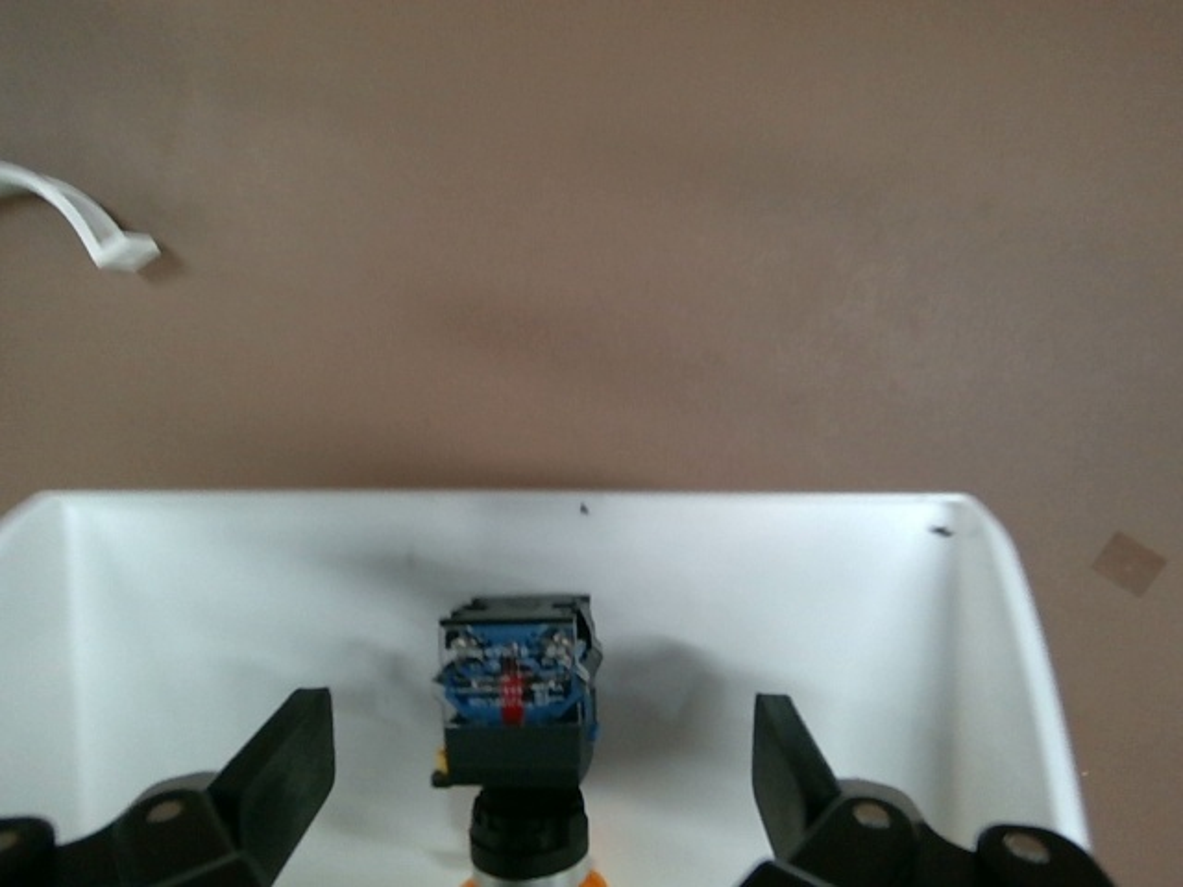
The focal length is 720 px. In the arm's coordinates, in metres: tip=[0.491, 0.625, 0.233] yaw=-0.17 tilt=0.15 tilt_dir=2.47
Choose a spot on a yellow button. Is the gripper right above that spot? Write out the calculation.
Yellow button: pixel (520, 675)
Where the gripper would land: (562, 677)
Error right in the image ≈ -0.011 m
Error up in the image ≈ 0.000 m
Image right, in the arm's axes = (cos(yaw), sin(yaw)) = (cos(-0.17), sin(-0.17)) = (0.986, -0.169)
Image up, in the arm's axes = (-sin(yaw), cos(yaw)) = (0.169, 0.986)
Move = error right · image right + error up · image up = -0.011 · (0.986, -0.169) + 0.000 · (0.169, 0.986) = (-0.011, 0.002) m
Goal = tip + move = (0.491, 0.625) + (-0.011, 0.002) = (0.480, 0.627) m
Length of the move = √((-0.011)² + 0.002²) = 0.011 m
Lined up (within 0.02 m)? 0.011 < 0.02, so yes
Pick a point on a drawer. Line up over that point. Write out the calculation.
Drawer: pixel (224, 592)
Where the gripper would land: (562, 677)
Error right in the image ≈ -0.117 m
Error up in the image ≈ 0.010 m
Image right, in the arm's axes = (cos(yaw), sin(yaw)) = (cos(-0.17), sin(-0.17)) = (0.986, -0.169)
Image up, in the arm's axes = (-sin(yaw), cos(yaw)) = (0.169, 0.986)
Move = error right · image right + error up · image up = -0.117 · (0.986, -0.169) + 0.010 · (0.169, 0.986) = (-0.114, 0.030) m
Goal = tip + move = (0.491, 0.625) + (-0.114, 0.030) = (0.377, 0.655) m
Length of the move = √((-0.114)² + 0.030²) = 0.118 m
Lined up to begin with (within 0.02 m)? 0.118 ≥ 0.02, so no
